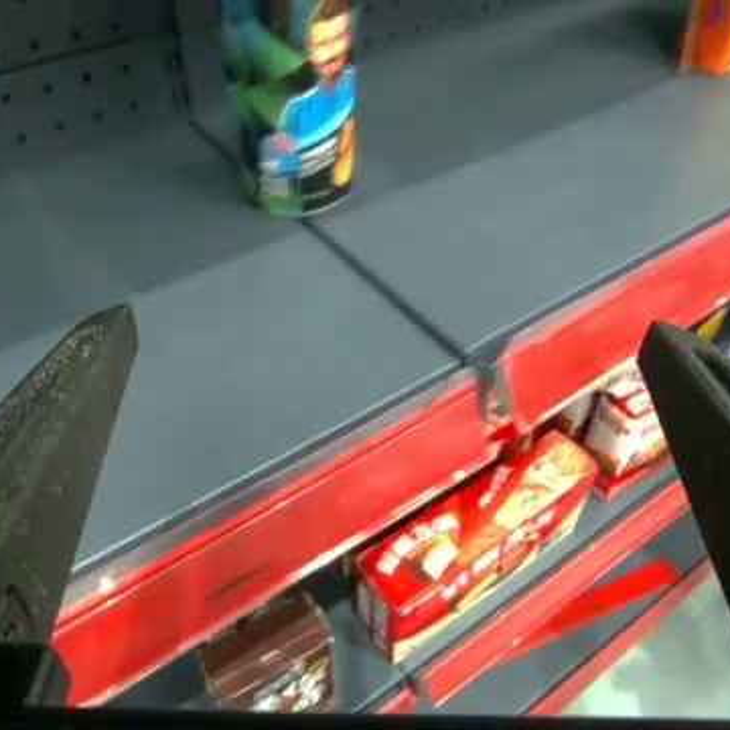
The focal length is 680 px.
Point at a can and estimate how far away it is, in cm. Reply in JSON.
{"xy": [286, 37], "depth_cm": 30.9}
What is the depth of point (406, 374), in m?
0.298
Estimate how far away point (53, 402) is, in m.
0.099
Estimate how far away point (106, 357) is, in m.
0.113
